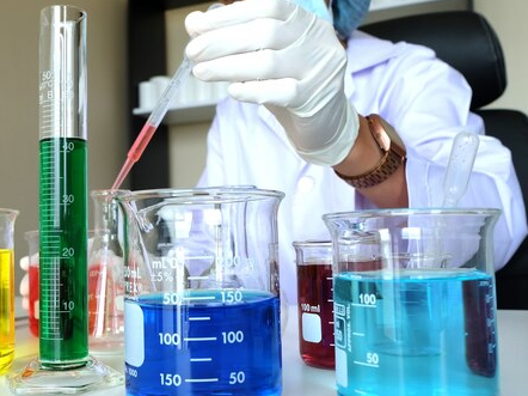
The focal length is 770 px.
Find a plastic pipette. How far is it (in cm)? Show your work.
Position in the image: (153, 121)
Opposite edges: (112, 189), (188, 60)
Size in the image = sqrt((188 - 112)^2 + (189 - 60)^2) = 150 px
True size ≈ 9.2 cm
Depth = focal length * true size / size in the image = 770 * 9.2 / 150 = 47.2 cm
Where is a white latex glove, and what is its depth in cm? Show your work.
Position in the image: (280, 69)
Opposite edges: (209, 10), (355, 139)
Size in the image = sqrt((355 - 209)^2 + (139 - 10)^2) = 195 px
True size ≈ 12.8 cm
Depth = focal length * true size / size in the image = 770 * 12.8 / 195 = 50.5 cm
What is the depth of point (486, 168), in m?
0.706
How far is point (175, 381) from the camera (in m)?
0.350
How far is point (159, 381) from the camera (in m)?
0.353
